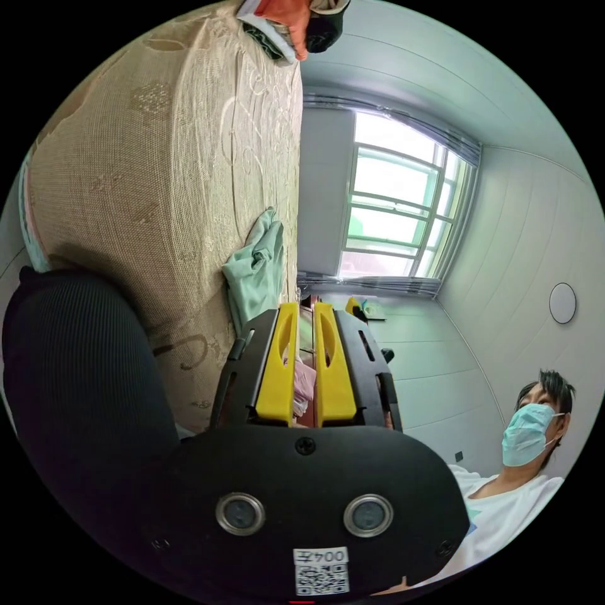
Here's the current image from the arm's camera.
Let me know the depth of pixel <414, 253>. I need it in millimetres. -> About 2821 mm from the camera.
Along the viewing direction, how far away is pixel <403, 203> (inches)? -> Pixel <403, 203> sits about 90.1 in away.
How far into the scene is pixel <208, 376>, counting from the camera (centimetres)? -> That's 21.8 cm.
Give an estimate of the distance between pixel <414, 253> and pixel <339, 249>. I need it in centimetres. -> Estimated: 147.3 cm.
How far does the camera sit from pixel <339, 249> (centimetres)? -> I'd estimate 270.7 cm.
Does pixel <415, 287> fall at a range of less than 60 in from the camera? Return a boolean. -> False
